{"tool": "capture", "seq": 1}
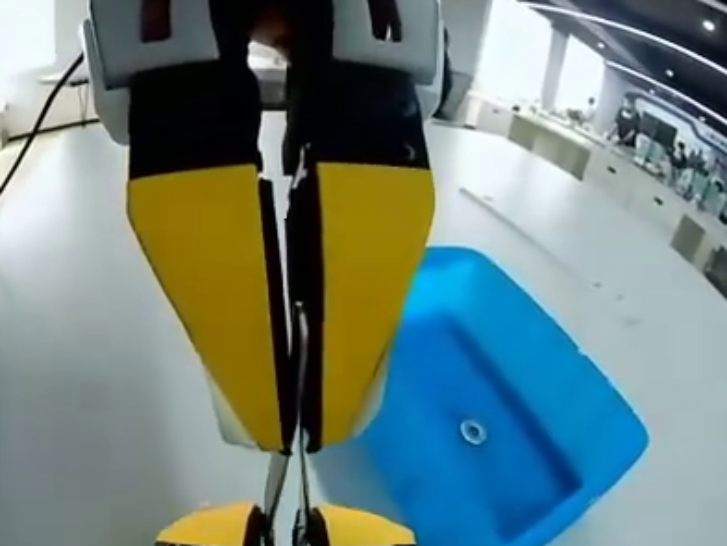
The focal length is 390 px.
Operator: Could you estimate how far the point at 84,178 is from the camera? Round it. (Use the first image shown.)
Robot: 0.39 metres
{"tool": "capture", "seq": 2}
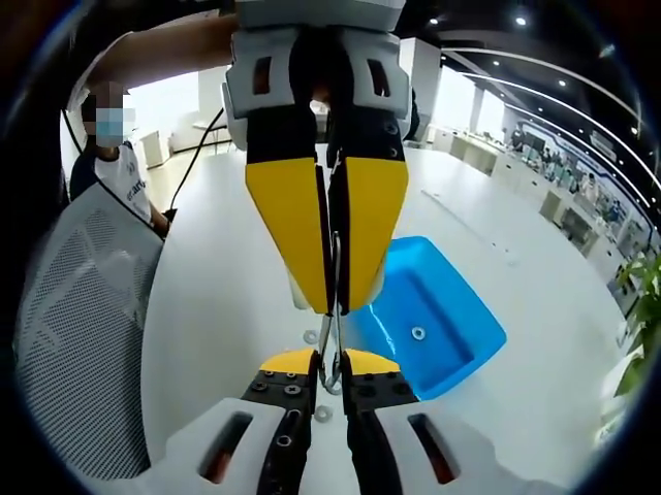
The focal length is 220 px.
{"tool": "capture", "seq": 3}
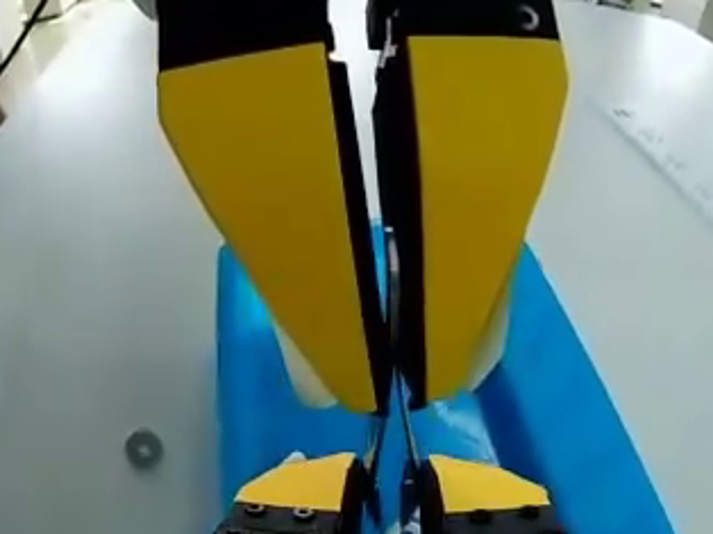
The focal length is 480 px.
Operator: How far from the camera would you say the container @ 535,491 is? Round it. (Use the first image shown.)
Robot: 0.16 metres
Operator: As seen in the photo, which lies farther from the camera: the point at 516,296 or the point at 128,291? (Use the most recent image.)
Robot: The point at 128,291
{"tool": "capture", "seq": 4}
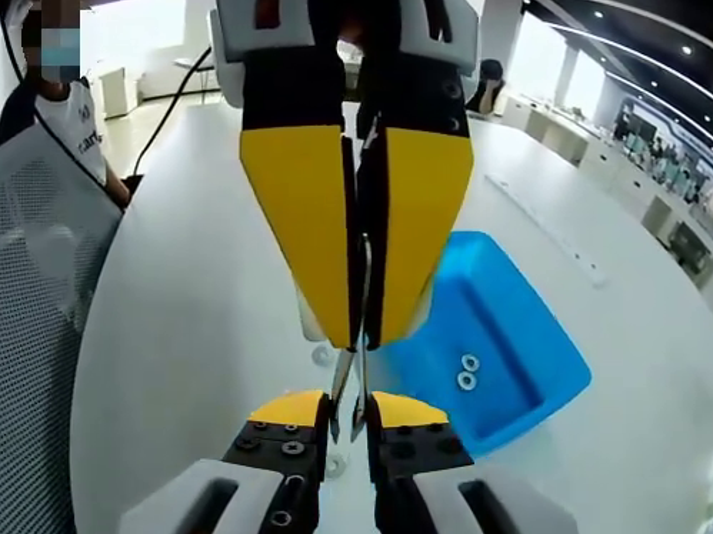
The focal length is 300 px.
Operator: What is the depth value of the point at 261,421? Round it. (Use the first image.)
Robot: 0.06 metres
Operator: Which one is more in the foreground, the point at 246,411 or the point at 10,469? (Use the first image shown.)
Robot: The point at 246,411
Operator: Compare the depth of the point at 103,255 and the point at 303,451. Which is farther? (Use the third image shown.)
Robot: The point at 103,255
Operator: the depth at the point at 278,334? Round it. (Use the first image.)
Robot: 0.06 metres
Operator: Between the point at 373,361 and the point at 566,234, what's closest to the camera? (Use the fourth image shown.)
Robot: The point at 373,361
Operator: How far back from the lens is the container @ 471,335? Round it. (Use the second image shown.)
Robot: 0.19 metres
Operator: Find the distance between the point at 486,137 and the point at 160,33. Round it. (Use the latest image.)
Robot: 4.42 metres
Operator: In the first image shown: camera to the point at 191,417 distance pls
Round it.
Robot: 0.16 metres
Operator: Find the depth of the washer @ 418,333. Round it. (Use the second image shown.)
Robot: 0.21 metres
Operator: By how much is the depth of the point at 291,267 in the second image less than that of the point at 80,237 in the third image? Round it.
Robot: 0.19 metres
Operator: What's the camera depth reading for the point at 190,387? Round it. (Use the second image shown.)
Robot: 0.14 metres
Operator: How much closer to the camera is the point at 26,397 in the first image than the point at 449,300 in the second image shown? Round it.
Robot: 0.08 metres
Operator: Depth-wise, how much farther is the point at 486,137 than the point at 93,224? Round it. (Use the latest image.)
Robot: 0.51 metres
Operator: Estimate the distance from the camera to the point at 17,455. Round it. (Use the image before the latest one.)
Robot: 0.16 metres
